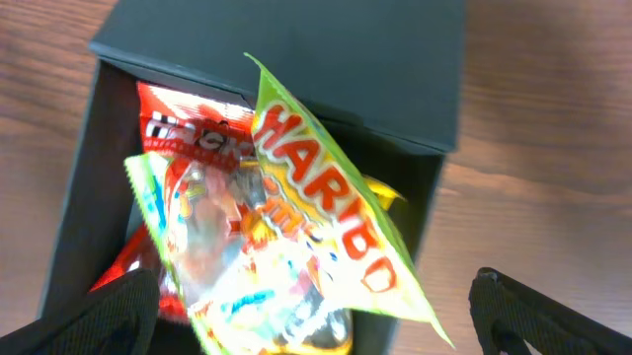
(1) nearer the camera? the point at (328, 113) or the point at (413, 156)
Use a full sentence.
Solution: Of the two, the point at (328, 113) and the point at (413, 156), the one nearest the camera is the point at (328, 113).
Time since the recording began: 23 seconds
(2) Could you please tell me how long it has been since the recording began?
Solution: It has been 23 seconds since the recording began.
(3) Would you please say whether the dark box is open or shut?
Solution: The dark box is open.
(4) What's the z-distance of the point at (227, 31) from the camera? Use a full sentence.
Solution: The camera is separated from the point at (227, 31) by 6.8 in.
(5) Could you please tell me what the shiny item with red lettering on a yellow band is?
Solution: It is a Haribo sweet packet.
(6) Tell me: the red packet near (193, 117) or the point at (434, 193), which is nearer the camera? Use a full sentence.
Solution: Between the red packet near (193, 117) and the point at (434, 193), the lens is nearest to the point at (434, 193).
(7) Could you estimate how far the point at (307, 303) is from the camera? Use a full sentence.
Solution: In this image, the depth of the point at (307, 303) is roughly 7.4 in.
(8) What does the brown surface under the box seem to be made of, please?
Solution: Wood, or a wood-effect material.
